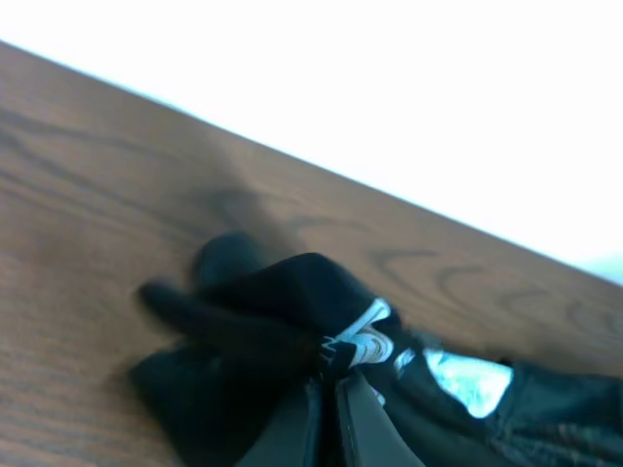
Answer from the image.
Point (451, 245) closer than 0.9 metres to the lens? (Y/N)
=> Y
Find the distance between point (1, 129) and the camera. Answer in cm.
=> 38.1 centimetres
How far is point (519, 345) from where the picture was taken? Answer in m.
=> 0.531 metres
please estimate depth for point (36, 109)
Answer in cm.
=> 40.3 centimetres
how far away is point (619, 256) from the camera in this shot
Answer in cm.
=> 62.5 centimetres
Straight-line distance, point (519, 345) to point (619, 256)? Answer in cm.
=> 25.2 centimetres
